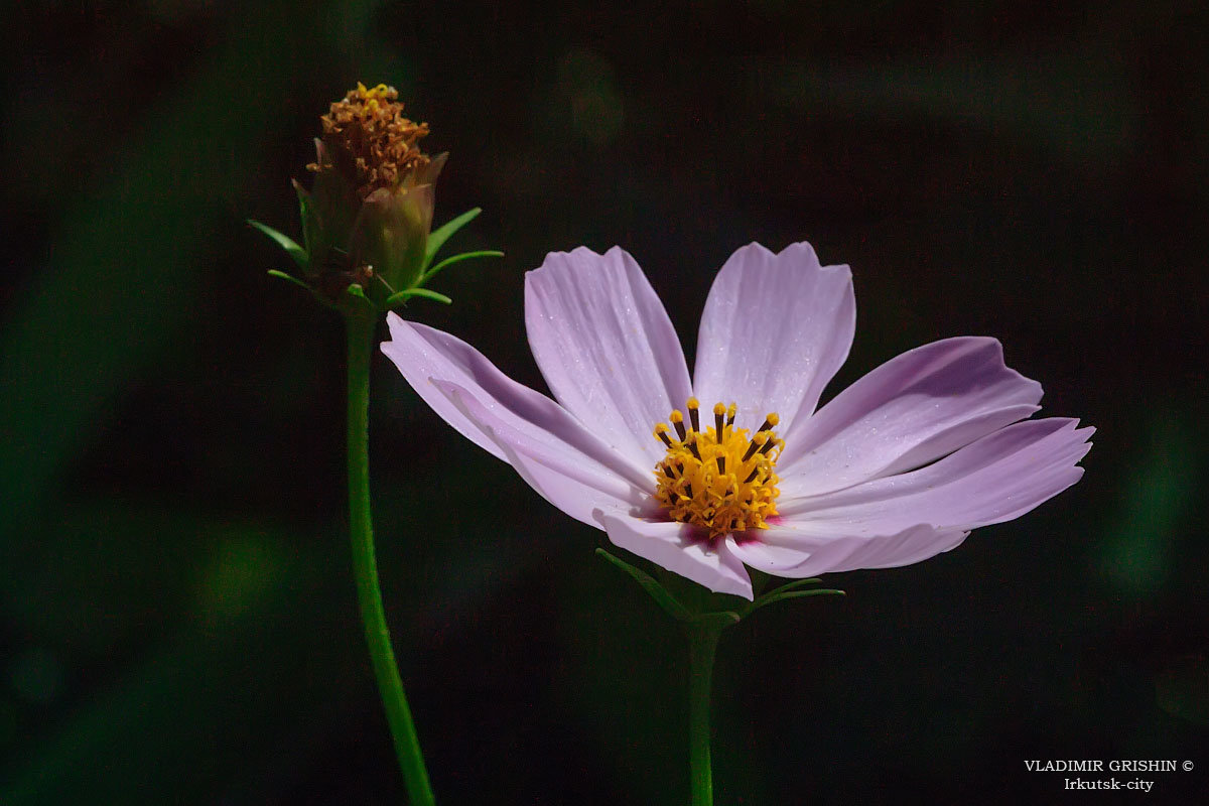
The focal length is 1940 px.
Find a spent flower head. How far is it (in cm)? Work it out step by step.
Pixel: (371, 207)
Endpoints: (369, 301), (376, 86)
Size in pixels = √((376 - 369)² + (301 - 86)²) = 215 px
Actual size ≈ 1.9 cm
Depth = focal length × actual size / size in pixels = 1940 × 1.9 / 215 = 17.1 cm
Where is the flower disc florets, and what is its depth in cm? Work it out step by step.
Pixel: (718, 472)
Endpoints: (659, 423), (770, 516)
Size in pixels = √((770 - 659)² + (516 - 423)²) = 145 px
Actual size ≈ 1.4 cm
Depth = focal length × actual size / size in pixels = 1940 × 1.4 / 145 = 18.7 cm
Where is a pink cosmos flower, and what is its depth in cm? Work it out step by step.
Pixel: (750, 422)
Endpoints: (382, 350), (1078, 475)
Size in pixels = √((1078 - 382)² + (475 - 350)²) = 707 px
Actual size ≈ 6.9 cm
Depth = focal length × actual size / size in pixels = 1940 × 6.9 / 707 = 18.9 cm
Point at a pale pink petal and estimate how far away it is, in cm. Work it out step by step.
Pixel: (956, 486)
Endpoints: (799, 527), (1089, 447)
Size in pixels = √((1089 - 799)² + (527 - 447)²) = 301 px
Actual size ≈ 2.8 cm
Depth = focal length × actual size / size in pixels = 1940 × 2.8 / 301 = 18.0 cm
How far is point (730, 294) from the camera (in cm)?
20.2
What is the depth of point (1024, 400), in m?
0.187
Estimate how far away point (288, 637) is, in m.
0.253
